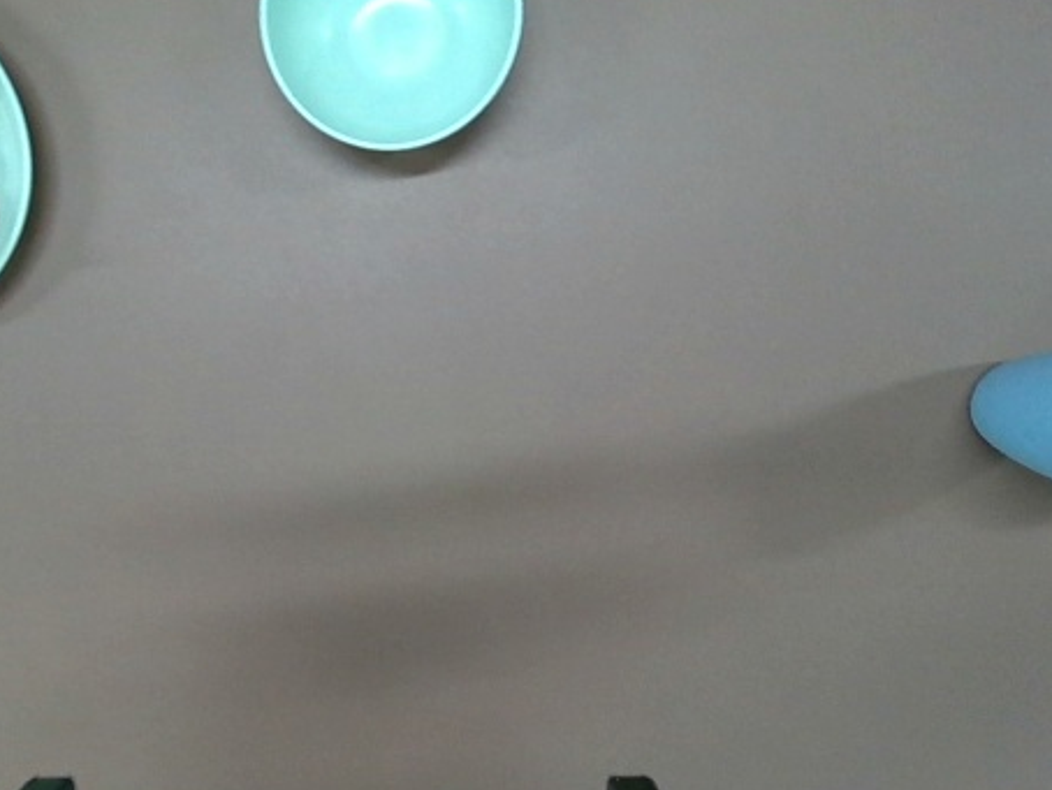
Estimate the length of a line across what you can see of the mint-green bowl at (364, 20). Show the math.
Real size ~ 13.6 cm
Edges: (260, 20), (520, 20)
Apparent size = 520 - 260 = 260 px
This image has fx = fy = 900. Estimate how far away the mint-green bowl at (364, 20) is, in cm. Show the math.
Depth = focal length * real size / apparent size = 900 * 13.6 / 260 = 47.1 cm
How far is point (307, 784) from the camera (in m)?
0.597
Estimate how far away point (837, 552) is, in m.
0.558
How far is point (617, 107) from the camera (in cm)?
51.4
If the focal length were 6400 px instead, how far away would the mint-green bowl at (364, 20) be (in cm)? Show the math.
Depth = focal length * real size / apparent size = 6400 * 13.6 / 260 = 334.8 cm
